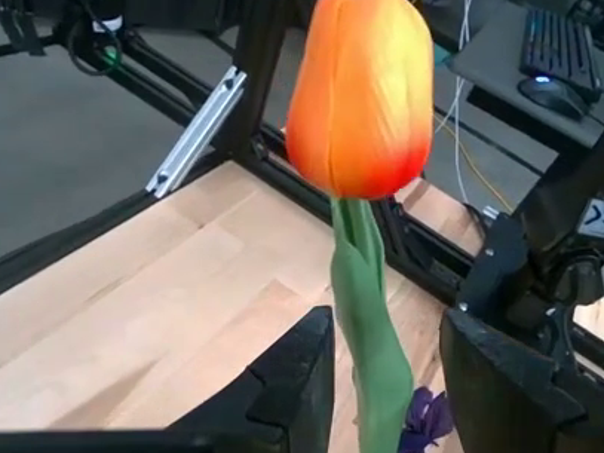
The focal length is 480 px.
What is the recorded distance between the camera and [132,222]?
0.46 meters

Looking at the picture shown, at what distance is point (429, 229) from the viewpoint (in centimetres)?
54.8

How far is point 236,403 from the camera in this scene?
64mm

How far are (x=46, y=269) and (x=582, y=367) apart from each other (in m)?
0.51

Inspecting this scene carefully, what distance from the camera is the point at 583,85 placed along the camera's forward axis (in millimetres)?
845

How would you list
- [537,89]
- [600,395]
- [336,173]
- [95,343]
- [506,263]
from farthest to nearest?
[537,89] > [506,263] > [95,343] > [336,173] > [600,395]

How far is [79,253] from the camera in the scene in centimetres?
42.4

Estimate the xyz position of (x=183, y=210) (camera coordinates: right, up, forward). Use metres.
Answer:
(-0.116, 0.016, 0.492)

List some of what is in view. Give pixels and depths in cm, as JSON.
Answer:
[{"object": "orange artificial tulip", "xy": [358, 95], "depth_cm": 9.6}]

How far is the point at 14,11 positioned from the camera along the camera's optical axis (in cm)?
209.6

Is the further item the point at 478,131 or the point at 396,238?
the point at 478,131

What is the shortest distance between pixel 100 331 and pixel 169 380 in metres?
0.07

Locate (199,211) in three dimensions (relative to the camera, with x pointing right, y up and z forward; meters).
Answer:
(-0.101, 0.014, 0.496)

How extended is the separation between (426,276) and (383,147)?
422mm

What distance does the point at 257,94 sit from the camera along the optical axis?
0.51 m

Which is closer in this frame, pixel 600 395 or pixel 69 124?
pixel 600 395

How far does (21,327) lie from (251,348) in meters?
0.17

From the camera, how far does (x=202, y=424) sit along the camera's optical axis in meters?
0.06
